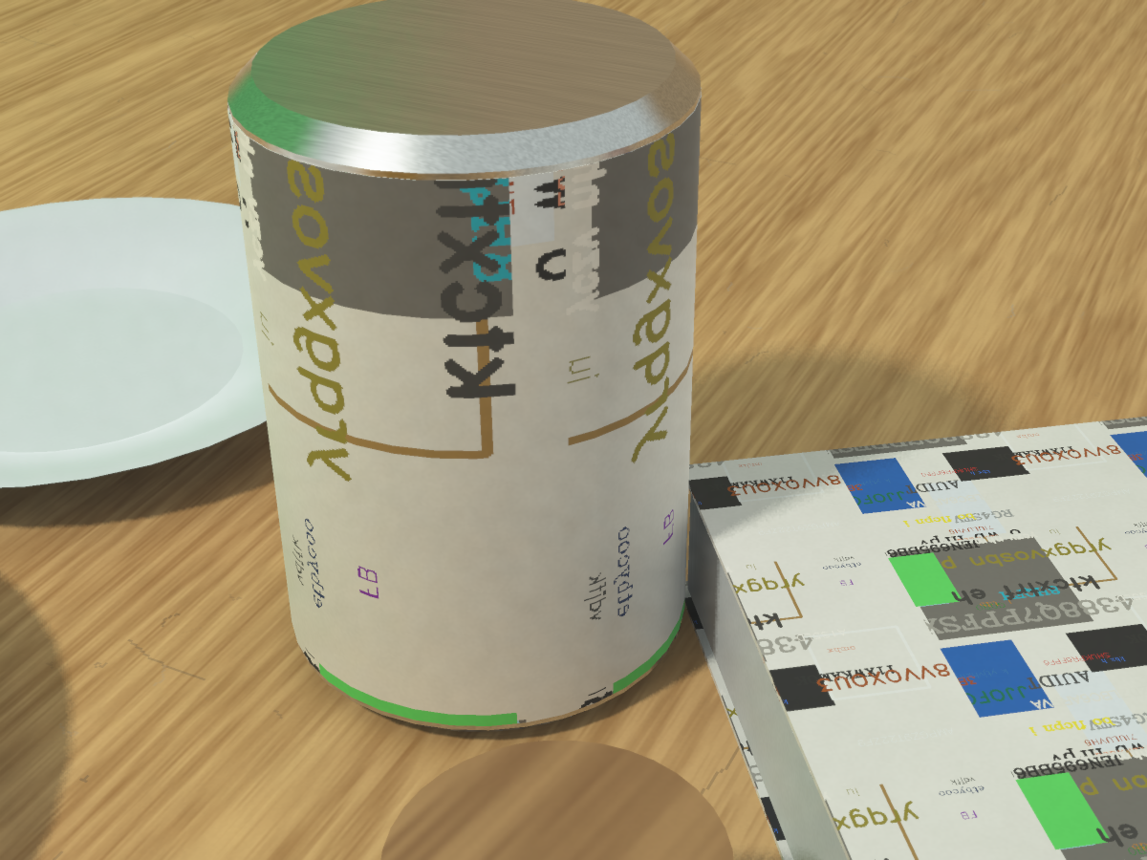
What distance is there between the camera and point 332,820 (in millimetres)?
271

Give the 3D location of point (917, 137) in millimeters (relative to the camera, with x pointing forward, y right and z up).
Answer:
(520, 108, 92)

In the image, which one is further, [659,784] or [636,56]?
[636,56]

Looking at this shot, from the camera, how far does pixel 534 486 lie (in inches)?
10.17

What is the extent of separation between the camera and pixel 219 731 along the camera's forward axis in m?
0.289

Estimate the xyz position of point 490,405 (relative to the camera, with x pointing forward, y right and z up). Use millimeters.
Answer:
(249, -12, 4)

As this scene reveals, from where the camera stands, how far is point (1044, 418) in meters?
0.376

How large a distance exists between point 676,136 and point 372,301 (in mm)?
51

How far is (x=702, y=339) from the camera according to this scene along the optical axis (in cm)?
40.9

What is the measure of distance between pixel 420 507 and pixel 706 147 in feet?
0.923

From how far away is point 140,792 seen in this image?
0.277 meters

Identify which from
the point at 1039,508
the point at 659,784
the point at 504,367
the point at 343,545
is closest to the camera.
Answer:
the point at 659,784

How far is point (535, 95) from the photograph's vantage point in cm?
24.4

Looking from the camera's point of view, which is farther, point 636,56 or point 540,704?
point 540,704

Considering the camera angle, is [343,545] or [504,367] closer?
[504,367]

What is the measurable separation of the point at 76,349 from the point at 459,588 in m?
0.172

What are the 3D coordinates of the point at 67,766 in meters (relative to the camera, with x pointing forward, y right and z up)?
(0.282, -0.086, -0.057)

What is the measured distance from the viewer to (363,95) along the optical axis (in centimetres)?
24.4

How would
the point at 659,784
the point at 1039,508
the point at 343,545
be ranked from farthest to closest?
the point at 1039,508, the point at 343,545, the point at 659,784

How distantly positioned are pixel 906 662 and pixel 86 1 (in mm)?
501

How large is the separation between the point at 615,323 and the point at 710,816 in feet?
0.253

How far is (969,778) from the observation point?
238 millimetres

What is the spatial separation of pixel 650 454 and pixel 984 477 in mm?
72
